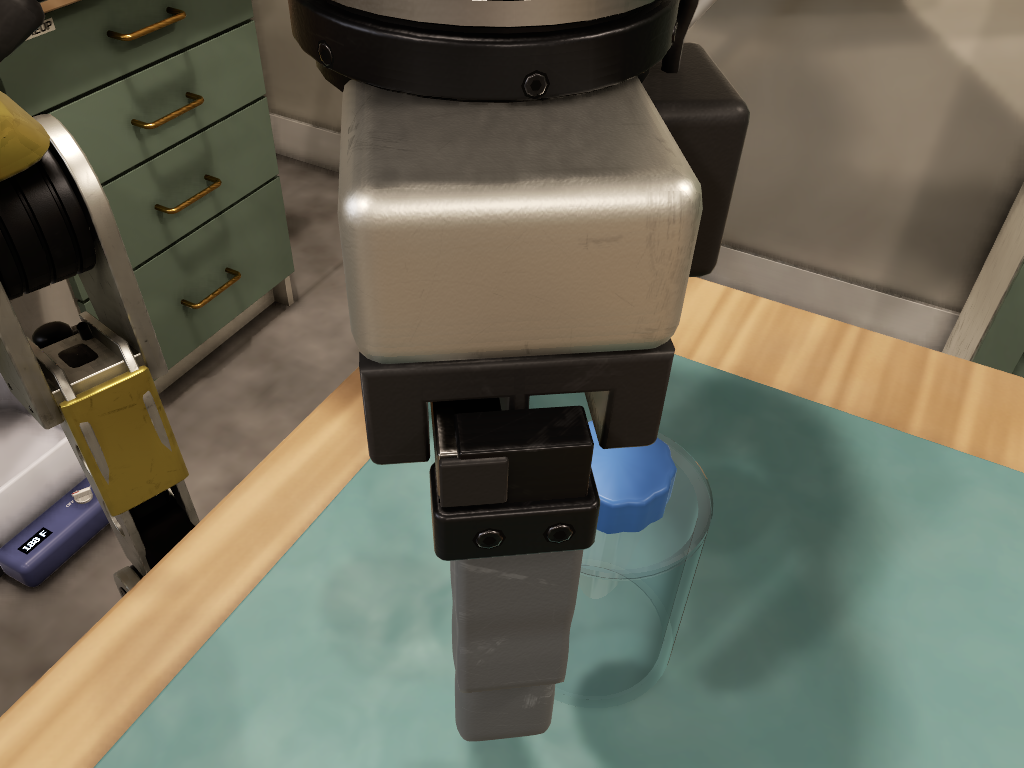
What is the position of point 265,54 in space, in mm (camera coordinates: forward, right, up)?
(2287, -653, 873)

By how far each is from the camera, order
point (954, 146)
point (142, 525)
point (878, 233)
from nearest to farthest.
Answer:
point (142, 525)
point (954, 146)
point (878, 233)

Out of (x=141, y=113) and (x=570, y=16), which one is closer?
(x=570, y=16)

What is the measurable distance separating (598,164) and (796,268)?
192.5 cm

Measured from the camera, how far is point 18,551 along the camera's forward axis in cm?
135.5

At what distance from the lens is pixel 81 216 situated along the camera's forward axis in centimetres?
59.6

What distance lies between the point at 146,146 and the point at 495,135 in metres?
1.460

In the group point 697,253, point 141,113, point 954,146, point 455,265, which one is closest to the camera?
point 455,265

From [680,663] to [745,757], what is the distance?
4.3 centimetres

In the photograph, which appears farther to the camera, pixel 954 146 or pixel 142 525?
pixel 954 146

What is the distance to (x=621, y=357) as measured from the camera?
12.7 centimetres

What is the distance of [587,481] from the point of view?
5.15 inches

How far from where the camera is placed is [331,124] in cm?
232.4

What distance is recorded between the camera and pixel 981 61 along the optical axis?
5.010 feet

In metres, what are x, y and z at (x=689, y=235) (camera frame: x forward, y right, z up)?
(0.114, 0.023, 0.020)

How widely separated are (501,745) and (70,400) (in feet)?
1.544

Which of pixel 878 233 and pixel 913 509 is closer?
pixel 913 509

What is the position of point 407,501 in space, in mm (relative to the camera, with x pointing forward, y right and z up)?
(410, -50, -56)

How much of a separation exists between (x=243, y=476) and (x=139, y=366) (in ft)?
3.050

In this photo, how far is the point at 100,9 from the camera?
4.087 feet

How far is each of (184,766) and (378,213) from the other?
0.282 m

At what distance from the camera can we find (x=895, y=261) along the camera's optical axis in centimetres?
181.6

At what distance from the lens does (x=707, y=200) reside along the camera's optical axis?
0.514 ft
